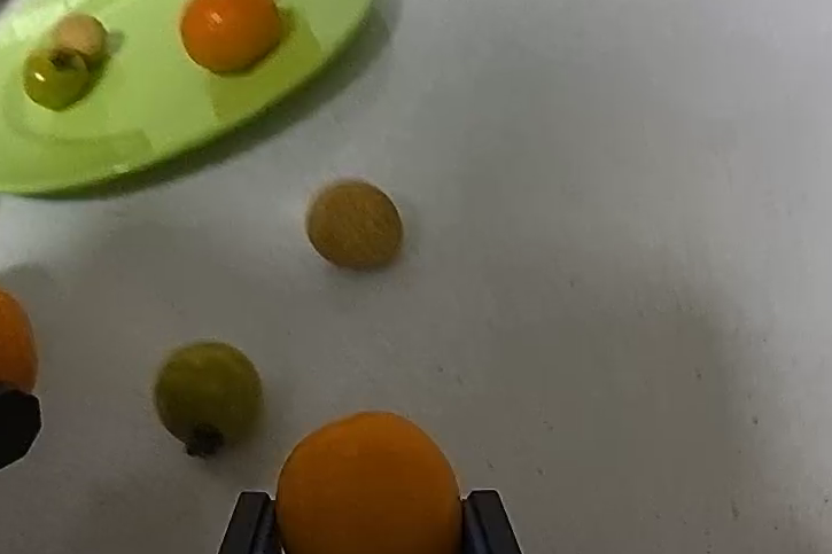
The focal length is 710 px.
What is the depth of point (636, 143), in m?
0.227
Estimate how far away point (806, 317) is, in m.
0.178
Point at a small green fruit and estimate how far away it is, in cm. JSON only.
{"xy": [209, 393], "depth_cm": 17.2}
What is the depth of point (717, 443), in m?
0.163
